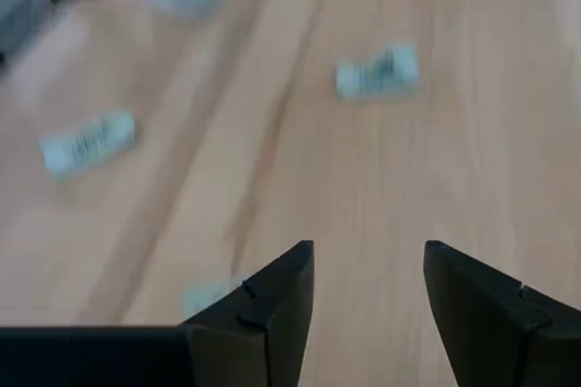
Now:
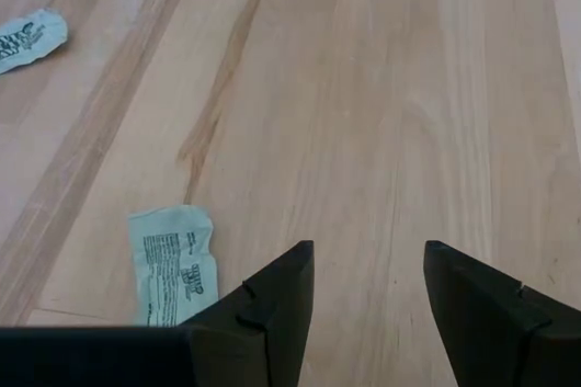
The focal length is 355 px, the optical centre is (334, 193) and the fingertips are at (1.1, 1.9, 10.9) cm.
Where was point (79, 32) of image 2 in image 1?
[145, 129]
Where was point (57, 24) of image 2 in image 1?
[127, 124]
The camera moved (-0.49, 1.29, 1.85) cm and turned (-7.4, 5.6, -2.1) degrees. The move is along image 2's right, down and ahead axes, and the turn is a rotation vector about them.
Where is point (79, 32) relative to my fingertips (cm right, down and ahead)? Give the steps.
In image 1: (145, 129)
Lens distortion: small
With the camera's turn undone = (145, 129) rotated by (7.4, -5.6, 2.1) degrees = (94, 66)
Parallax in y = 66 - 32 = 34 px
Pixels from centre = 66 - 193 = -127 px
Depth = (focal length * move down - pixels from centre * move ahead) / parallax = (355 * 1.29 - (-127) * 1.85) / 34 = (457.95 - (-234.95)) / 34 = 692.9 / 34 = 20.4 cm
Right of the camera ~ -14.9 cm
Down from the camera ~ -9.4 cm
From the fingertips = (right, down, depth) - fingertips = (-14.9, -9.4, 20.4) - (1.1, 1.9, 10.9) = (-16.0, -11.3, 9.5) cm
Between the fingers? no
